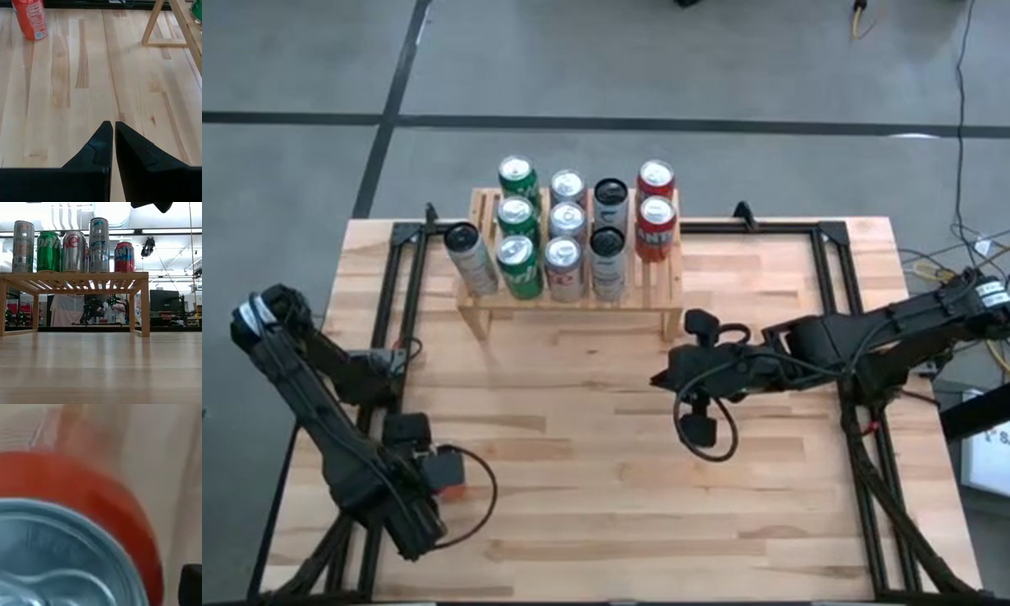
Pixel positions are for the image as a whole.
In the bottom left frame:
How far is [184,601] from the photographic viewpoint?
113 mm

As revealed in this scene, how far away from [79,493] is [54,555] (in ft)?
0.042

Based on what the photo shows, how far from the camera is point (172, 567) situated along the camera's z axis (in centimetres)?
22.2

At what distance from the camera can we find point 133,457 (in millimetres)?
205

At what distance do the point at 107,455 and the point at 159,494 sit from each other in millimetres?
30

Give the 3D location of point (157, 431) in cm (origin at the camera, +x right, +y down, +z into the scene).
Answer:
(2.2, -3.2, 20.3)

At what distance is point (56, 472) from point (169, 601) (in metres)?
0.153

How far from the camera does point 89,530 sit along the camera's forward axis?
0.277 feet

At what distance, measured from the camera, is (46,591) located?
86 mm

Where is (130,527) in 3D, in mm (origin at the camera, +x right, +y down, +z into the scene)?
(5, 4, 92)

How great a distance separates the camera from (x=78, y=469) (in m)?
0.093

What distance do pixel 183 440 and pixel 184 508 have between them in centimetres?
3.0

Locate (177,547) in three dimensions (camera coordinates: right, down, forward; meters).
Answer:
(0.033, 0.019, 0.220)

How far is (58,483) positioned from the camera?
0.285 feet

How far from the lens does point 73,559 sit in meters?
0.085

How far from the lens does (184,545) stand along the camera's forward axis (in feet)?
0.721
